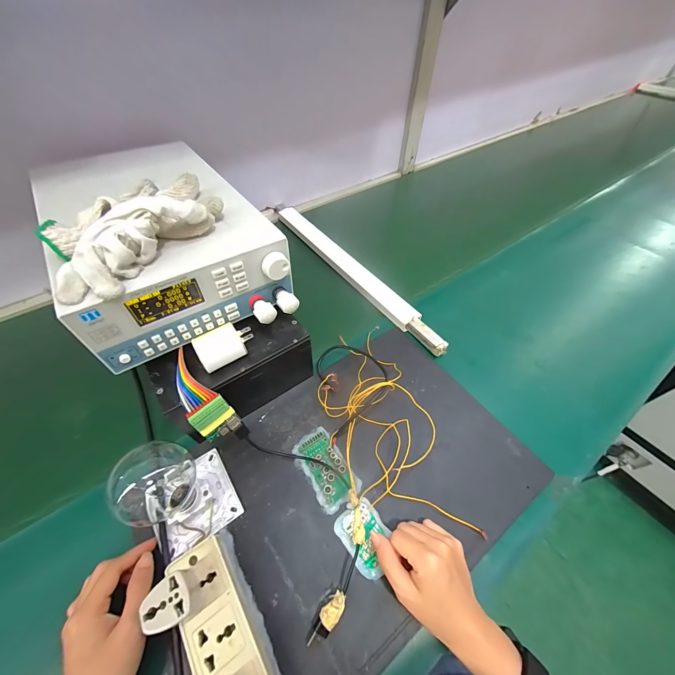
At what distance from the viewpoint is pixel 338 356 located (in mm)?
470

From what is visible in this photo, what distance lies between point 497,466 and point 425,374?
14.9cm

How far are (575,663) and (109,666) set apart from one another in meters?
1.14

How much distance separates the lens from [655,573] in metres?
0.89

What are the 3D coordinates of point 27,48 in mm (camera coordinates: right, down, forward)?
(-458, -426, 432)

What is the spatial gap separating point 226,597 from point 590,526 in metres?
1.19

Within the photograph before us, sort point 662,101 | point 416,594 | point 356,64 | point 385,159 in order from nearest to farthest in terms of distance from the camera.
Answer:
point 416,594 → point 356,64 → point 385,159 → point 662,101

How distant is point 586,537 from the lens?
3.064 feet

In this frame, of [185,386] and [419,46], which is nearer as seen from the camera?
[185,386]

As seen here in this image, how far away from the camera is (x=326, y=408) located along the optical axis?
0.40 m

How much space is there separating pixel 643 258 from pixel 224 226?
81.2 centimetres

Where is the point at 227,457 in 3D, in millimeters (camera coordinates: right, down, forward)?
(-141, 153, 375)

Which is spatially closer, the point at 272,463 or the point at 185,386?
the point at 185,386

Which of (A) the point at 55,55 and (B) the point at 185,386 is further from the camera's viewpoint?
(A) the point at 55,55

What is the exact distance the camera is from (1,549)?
1.030 ft

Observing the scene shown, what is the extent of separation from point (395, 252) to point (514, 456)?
102.9cm

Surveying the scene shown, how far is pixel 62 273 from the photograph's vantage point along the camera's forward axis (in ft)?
0.82

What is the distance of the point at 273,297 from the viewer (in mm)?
365

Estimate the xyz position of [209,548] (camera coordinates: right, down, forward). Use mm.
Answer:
(-130, 214, 297)

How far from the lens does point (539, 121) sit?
1137 mm

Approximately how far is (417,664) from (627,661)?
1023mm

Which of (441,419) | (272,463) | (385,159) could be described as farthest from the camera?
(385,159)

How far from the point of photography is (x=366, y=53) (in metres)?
0.64
